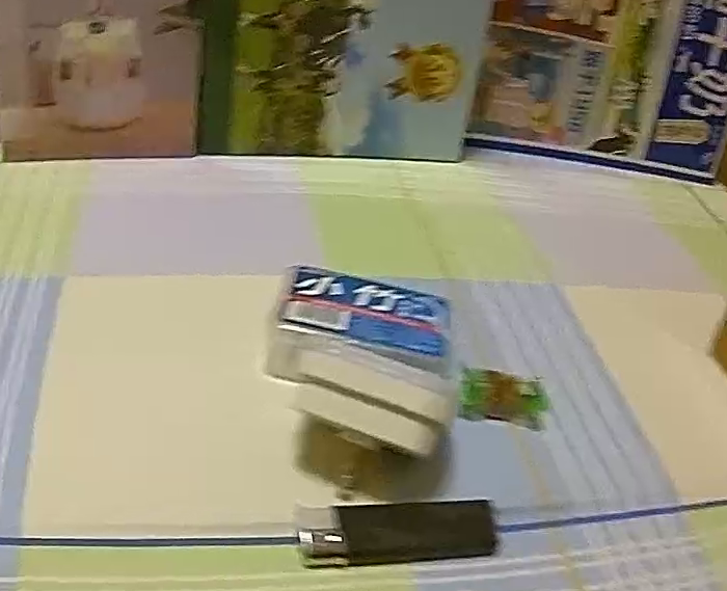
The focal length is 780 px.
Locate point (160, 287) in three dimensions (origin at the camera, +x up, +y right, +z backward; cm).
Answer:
(0.5, -10.4, -39.1)

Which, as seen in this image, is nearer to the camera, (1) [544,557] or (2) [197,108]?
(1) [544,557]

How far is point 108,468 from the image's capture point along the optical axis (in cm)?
28.6

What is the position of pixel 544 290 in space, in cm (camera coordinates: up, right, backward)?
(0.5, 11.0, -46.2)

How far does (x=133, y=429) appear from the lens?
307 millimetres

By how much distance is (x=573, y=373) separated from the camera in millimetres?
400

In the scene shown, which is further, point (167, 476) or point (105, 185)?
point (105, 185)

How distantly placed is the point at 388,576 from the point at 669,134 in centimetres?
52.7

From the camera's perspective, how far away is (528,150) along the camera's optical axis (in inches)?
25.09

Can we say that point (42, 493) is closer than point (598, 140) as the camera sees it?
Yes

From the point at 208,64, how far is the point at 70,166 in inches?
4.46

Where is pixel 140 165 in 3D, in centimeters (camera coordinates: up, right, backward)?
(8.9, -14.5, -49.9)

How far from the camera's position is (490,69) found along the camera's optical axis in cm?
59.2

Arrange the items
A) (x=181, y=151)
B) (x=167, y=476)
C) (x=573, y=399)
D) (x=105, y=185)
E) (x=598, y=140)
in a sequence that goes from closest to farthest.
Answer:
(x=167, y=476) → (x=573, y=399) → (x=105, y=185) → (x=181, y=151) → (x=598, y=140)

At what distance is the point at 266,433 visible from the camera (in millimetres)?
321

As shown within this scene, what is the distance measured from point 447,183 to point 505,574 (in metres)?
0.330

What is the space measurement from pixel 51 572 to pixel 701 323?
412mm

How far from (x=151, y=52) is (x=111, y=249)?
144 mm

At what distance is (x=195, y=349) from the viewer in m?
0.356

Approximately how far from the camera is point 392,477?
0.312 metres

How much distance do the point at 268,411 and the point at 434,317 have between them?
0.089 m

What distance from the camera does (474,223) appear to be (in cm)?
51.3

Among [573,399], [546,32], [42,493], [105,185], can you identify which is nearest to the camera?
[42,493]
